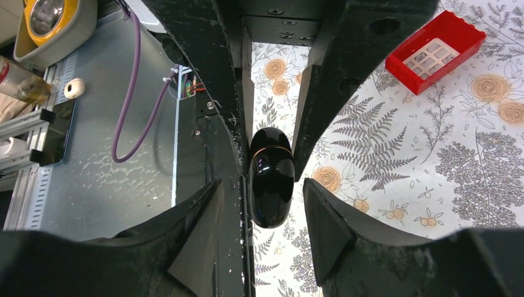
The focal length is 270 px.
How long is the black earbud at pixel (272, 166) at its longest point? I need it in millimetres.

55 mm

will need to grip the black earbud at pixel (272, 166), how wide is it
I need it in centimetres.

2.3 cm

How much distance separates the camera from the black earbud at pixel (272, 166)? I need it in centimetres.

13.1 cm

